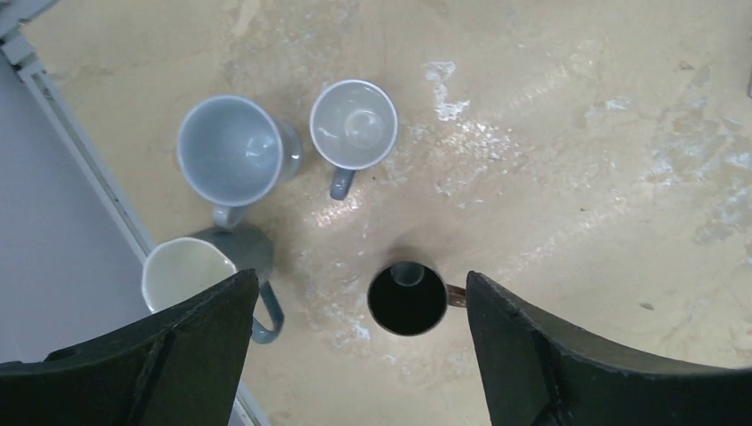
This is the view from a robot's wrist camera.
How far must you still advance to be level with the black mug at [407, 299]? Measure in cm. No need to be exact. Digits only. 10
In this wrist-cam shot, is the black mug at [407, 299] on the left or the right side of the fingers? right
